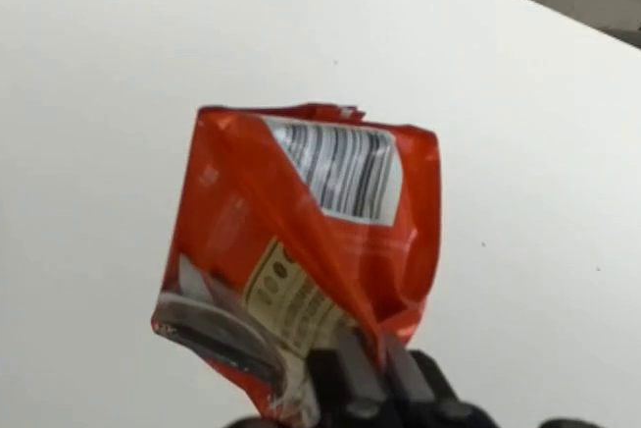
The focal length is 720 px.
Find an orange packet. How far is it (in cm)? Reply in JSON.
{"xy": [305, 232], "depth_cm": 16.2}
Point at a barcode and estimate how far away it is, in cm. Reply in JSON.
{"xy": [344, 156], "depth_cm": 17.0}
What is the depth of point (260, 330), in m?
0.18
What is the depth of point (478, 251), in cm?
38.2
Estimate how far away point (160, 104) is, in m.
0.36
